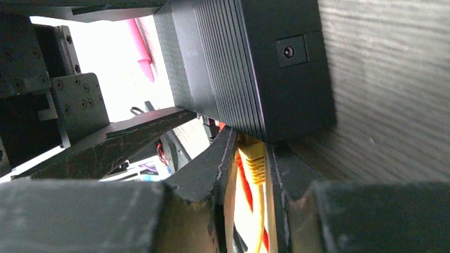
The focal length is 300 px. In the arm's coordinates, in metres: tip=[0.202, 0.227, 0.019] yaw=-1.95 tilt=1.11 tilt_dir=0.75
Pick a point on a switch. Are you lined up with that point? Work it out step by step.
Switch: pixel (260, 33)
Spot straight below the gripper: (270, 125)
Offset right in the picture ~ 0.029 m (measured in the arm's xy plane; from this camera angle, the point appears left of the landing spot)
Offset up in the picture ~ 0.058 m
Picture right, in the arm's axes = (cos(yaw), sin(yaw)) = (cos(-1.95), sin(-1.95)) = (-0.370, -0.929)
Picture up, in the arm's axes = (-sin(yaw), cos(yaw)) = (0.929, -0.370)
Move = offset right * picture right + offset up * picture up = 0.029 * (-0.370, -0.929) + 0.058 * (0.929, -0.370) = (0.043, -0.048) m
Goal = tip + move = (0.202, 0.227) + (0.043, -0.048) = (0.245, 0.179) m
Length of the move = sqrt(0.043**2 + (-0.048)**2) = 0.064 m
Lined up (within 0.02 m)? 0.064 >= 0.02, so no
